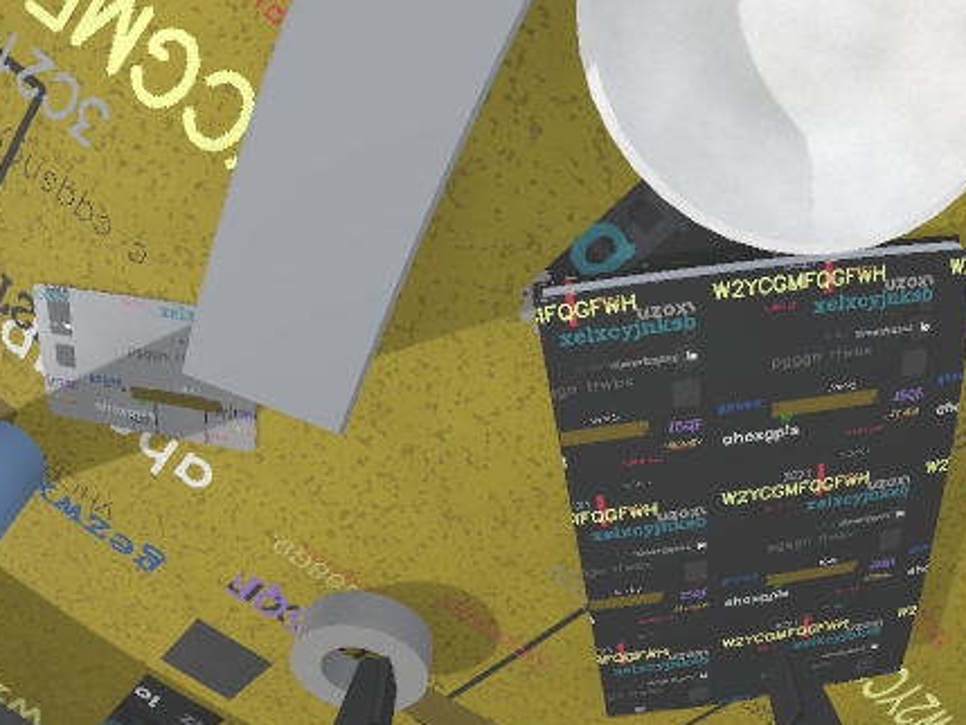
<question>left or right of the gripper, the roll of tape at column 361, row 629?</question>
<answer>left</answer>
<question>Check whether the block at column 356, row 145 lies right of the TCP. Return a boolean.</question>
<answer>false</answer>
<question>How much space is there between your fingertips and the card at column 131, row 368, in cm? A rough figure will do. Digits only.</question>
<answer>19</answer>
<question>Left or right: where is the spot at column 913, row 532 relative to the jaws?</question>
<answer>right</answer>
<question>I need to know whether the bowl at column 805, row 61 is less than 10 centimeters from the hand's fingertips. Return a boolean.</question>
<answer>false</answer>
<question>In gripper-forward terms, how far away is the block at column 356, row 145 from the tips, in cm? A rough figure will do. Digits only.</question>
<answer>8</answer>
